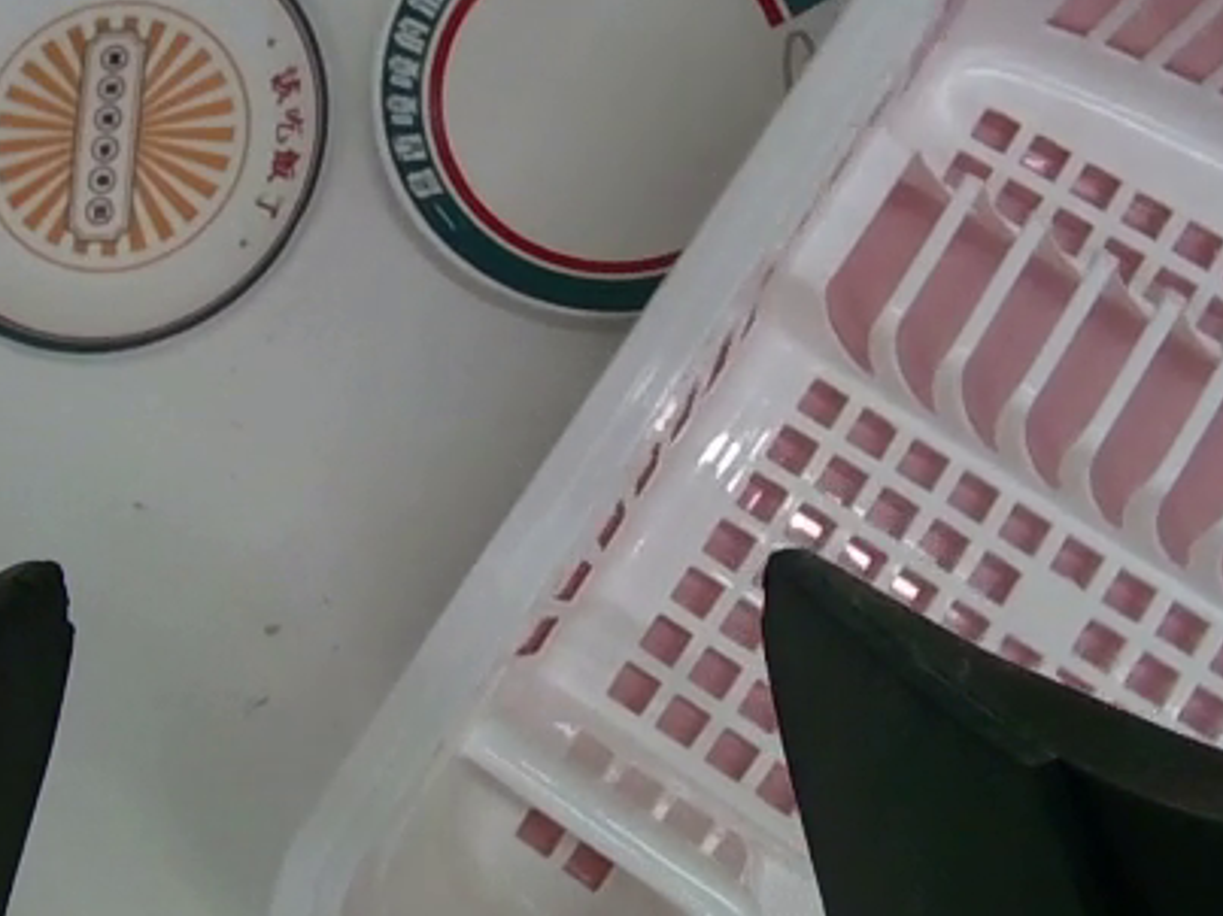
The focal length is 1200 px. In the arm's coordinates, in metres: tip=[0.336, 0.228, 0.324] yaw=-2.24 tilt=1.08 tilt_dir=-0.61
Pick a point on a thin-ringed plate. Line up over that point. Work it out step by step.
Thin-ringed plate: pixel (107, 107)
Spot straight below the gripper: (507, 626)
Offset right in the image ≈ -0.164 m
Offset up in the image ≈ 0.211 m
Image right, in the arm's axes = (cos(yaw), sin(yaw)) = (cos(-2.24), sin(-2.24)) = (-0.620, -0.784)
Image up, in the arm's axes = (-sin(yaw), cos(yaw)) = (0.784, -0.620)
Move = offset right × image right + offset up × image up = -0.164 × (-0.620, -0.784) + 0.211 × (0.784, -0.620) = (0.267, -0.002) m
New position = tip + move = (0.336, 0.228) + (0.267, -0.002) = (0.603, 0.226) m
Distance to move = √(0.267² + (-0.002)²) = 0.267 m
Lined up before the move (within 0.02 m)? 0.267 ≥ 0.02, so no
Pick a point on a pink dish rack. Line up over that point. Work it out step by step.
Pink dish rack: pixel (1039, 329)
Spot straight below the gripper: (507, 626)
Offset right in the image ≈ 0.161 m
Offset up in the image ≈ 0.090 m
Image right, in the arm's axes = (cos(yaw), sin(yaw)) = (cos(-2.24), sin(-2.24)) = (-0.620, -0.784)
Image up, in the arm's axes = (-sin(yaw), cos(yaw)) = (0.784, -0.620)
Move = offset right × image right + offset up × image up = 0.161 × (-0.620, -0.784) + 0.090 × (0.784, -0.620) = (-0.029, -0.182) m
New position = tip + move = (0.336, 0.228) + (-0.029, -0.182) = (0.307, 0.046) m
Distance to move = √((-0.029)² + (-0.182)²) = 0.184 m
Lined up before the move (within 0.02 m)? 0.184 ≥ 0.02, so no
